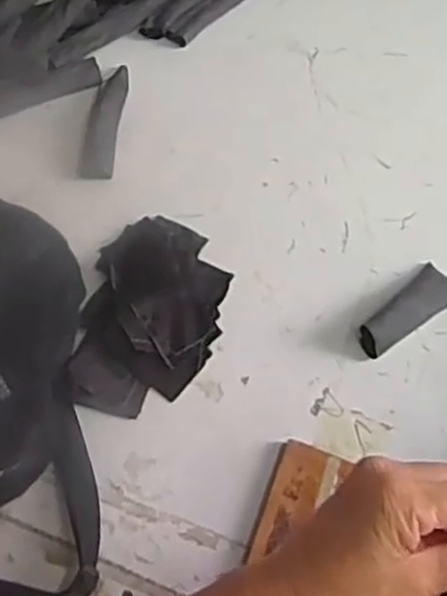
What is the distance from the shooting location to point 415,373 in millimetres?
643

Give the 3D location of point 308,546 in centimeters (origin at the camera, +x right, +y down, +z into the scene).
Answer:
(3.8, 11.2, 35.7)

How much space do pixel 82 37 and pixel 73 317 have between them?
0.333 metres

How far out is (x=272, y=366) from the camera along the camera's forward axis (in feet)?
2.101

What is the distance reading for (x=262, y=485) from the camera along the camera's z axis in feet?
1.938

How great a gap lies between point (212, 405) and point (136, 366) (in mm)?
70

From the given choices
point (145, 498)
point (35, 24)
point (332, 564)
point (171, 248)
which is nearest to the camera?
point (332, 564)

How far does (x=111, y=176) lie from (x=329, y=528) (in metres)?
0.449

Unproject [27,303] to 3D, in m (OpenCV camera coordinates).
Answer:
(-0.156, 0.004, 0.596)

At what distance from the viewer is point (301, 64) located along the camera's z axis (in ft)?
2.653

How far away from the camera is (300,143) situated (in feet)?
2.476

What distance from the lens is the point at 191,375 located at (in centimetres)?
63.1

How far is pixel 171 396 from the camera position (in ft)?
2.043

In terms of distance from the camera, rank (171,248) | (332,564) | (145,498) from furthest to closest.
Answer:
(171,248)
(145,498)
(332,564)

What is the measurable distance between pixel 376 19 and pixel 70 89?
363 millimetres

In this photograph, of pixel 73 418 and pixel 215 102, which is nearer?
pixel 73 418

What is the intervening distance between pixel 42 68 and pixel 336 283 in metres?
0.372

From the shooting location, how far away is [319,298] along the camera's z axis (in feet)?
2.201

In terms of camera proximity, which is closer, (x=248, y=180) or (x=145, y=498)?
(x=145, y=498)

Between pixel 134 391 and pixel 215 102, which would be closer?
pixel 134 391

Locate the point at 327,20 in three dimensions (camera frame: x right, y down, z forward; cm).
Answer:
(11.9, -31.8, 84.5)

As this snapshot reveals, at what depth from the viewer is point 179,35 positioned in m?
0.805

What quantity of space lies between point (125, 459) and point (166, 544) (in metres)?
0.071
